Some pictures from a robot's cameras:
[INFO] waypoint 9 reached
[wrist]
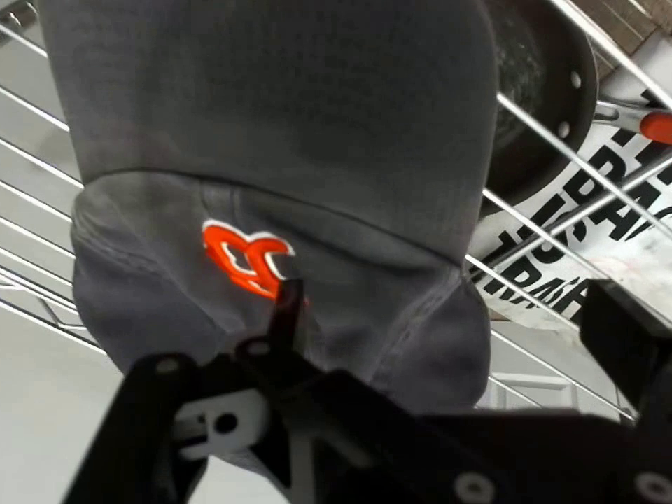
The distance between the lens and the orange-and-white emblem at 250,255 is one hundred sixty-nine millimetres.
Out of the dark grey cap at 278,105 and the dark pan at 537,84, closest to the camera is the dark grey cap.
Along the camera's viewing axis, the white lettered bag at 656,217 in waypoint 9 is four hundred sixty-four millimetres out.
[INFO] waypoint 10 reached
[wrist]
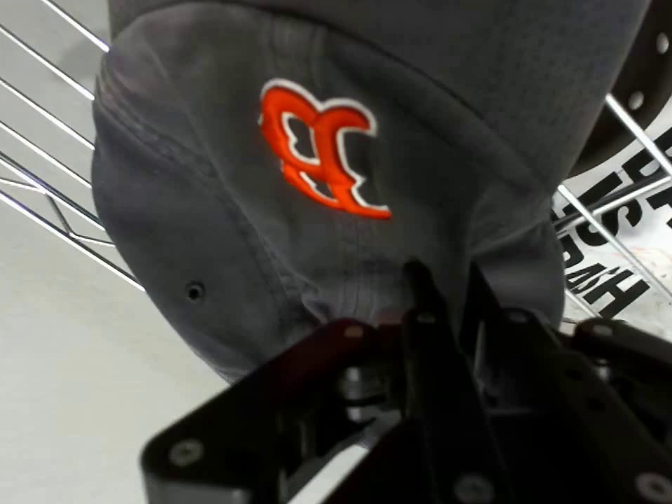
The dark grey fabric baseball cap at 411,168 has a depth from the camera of one hundred forty-two millimetres.
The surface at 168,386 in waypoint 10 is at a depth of five hundred eight millimetres.
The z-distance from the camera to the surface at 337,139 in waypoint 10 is one hundred forty millimetres.
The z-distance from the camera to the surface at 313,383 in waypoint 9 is ninety-five millimetres.
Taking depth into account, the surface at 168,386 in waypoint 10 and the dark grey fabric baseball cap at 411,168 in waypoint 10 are four hundred thirty-nine millimetres apart.
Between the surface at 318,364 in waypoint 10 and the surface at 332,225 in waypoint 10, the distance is sixty millimetres.
